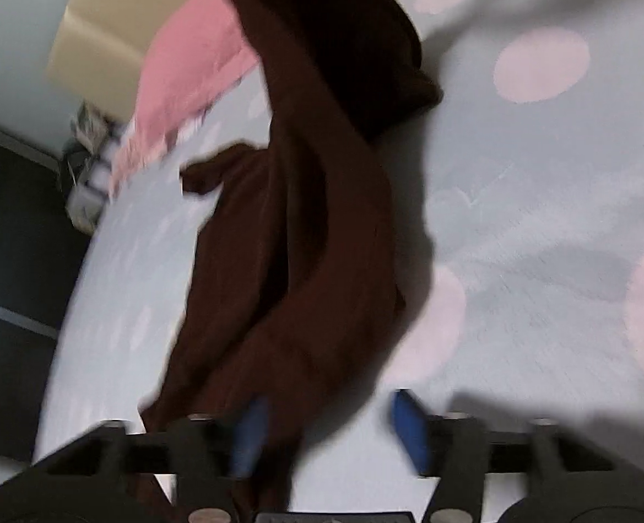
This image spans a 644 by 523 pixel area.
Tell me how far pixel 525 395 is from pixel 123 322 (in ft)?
1.954

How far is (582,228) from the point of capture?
14.4 cm

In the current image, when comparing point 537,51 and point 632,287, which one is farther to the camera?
point 537,51

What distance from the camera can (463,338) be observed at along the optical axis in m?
0.167

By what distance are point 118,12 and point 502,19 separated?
1198 millimetres

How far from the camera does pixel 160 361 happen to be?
0.406 metres

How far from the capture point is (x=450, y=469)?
0.234 feet

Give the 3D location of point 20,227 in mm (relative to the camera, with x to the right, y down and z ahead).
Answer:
(-1670, -233, 1829)

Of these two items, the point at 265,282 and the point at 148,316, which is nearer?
the point at 265,282

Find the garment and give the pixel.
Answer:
(296, 242)

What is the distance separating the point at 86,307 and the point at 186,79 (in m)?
0.616

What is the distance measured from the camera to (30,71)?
1.358 metres

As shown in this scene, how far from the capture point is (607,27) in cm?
16.3

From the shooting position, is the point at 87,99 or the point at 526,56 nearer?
the point at 526,56

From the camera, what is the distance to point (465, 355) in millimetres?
162

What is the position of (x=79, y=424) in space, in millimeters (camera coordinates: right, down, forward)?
(-448, 286, 614)

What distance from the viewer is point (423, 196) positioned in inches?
8.67

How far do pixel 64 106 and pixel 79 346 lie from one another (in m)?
1.395
